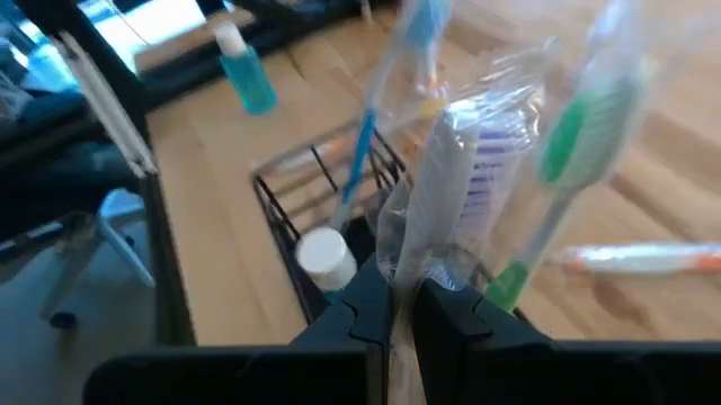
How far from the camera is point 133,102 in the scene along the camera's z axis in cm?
42.6

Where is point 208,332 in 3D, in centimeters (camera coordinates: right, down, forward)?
(-11.6, 9.5, 26.3)

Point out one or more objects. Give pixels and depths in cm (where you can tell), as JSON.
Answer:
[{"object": "wrapped handle", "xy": [408, 264], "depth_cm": 8.8}, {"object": "clear-wrapped toothbrush", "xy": [452, 192]}, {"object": "green brush", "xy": [563, 146], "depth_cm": 8.6}, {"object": "blue toothbrush", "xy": [361, 158]}]

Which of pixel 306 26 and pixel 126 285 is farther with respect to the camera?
pixel 126 285

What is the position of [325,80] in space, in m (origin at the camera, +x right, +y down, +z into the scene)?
(-0.050, -0.140, 0.417)

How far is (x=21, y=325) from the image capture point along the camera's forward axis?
1.33m

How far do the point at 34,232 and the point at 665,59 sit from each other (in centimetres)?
141.6

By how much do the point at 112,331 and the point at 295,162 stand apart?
130.8cm

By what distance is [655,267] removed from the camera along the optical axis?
8.85 inches

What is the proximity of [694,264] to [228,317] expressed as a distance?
0.31m

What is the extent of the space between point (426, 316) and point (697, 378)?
0.05 meters

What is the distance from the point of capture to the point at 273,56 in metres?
0.47

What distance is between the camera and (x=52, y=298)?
4.135 feet

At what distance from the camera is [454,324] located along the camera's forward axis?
0.209ft

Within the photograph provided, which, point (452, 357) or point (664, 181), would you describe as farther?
point (664, 181)

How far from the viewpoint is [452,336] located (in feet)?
0.21

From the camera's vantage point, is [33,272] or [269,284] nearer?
[269,284]

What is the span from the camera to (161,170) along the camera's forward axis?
1.244 ft
